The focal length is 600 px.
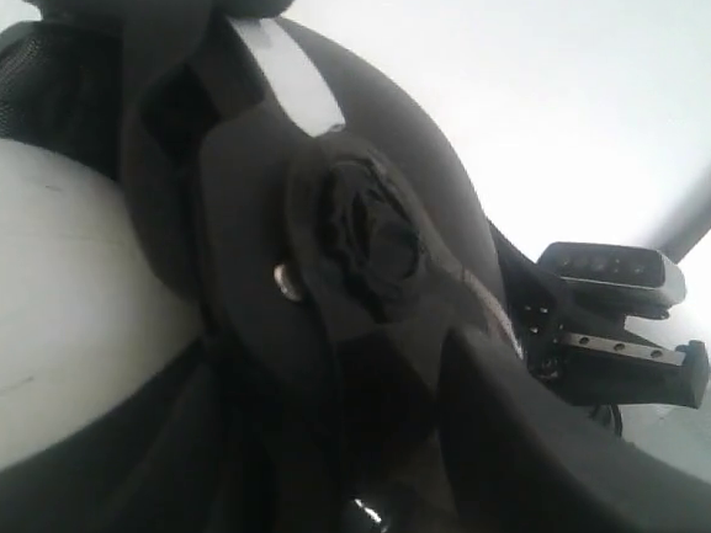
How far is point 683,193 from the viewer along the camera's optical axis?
6.841ft

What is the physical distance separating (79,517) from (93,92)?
0.081 meters

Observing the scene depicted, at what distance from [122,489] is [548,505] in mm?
41

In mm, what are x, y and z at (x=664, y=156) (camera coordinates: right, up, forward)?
(853, 304, 1701)

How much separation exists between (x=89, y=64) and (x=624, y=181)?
171.9cm

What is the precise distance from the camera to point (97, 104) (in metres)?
0.109

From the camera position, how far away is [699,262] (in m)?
2.837

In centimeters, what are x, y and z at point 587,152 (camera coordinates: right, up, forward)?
(51.7, 25.7, 136.7)

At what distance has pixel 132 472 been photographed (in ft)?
0.206

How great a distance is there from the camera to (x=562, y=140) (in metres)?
1.252

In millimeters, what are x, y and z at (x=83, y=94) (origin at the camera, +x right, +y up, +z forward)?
(-50, 32, 110)

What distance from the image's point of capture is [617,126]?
54.19 inches

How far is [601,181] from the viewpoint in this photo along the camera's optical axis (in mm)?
1540

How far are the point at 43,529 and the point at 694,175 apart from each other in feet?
7.492

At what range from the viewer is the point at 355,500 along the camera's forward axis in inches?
3.93

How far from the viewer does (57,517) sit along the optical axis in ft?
0.176
